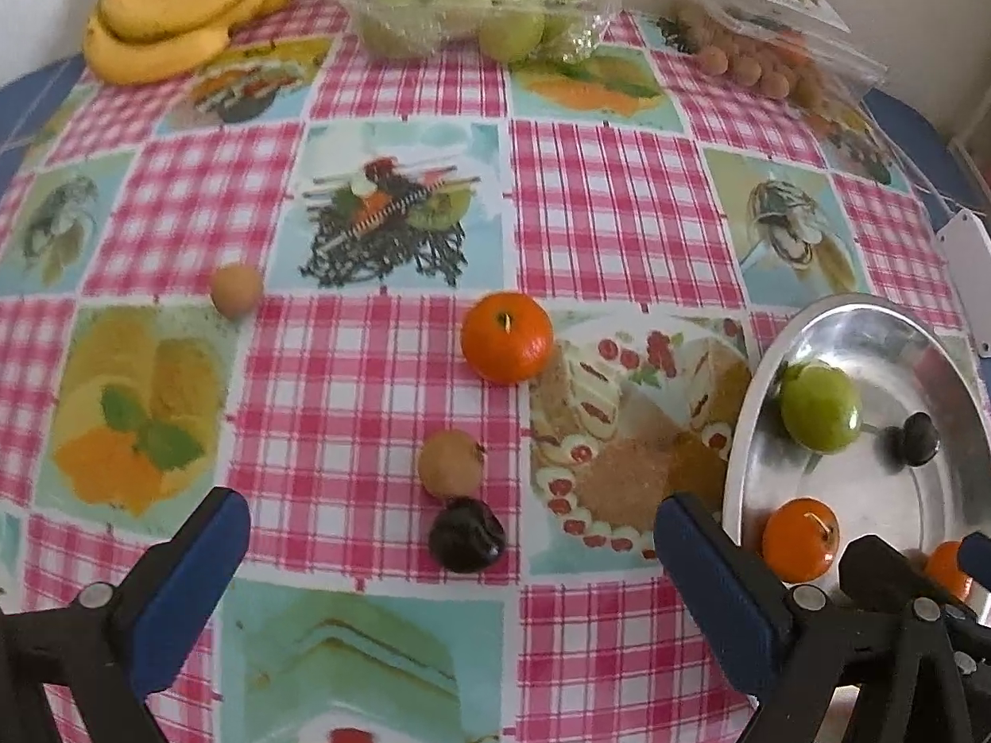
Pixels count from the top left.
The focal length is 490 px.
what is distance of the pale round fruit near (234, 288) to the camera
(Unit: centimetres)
20.9 cm

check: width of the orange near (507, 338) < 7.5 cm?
Yes

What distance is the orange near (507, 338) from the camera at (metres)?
0.186 m

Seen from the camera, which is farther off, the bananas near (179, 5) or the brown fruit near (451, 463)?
The bananas

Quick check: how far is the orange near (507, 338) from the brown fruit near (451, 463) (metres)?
0.052 m

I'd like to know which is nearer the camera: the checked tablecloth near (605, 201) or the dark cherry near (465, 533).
The dark cherry

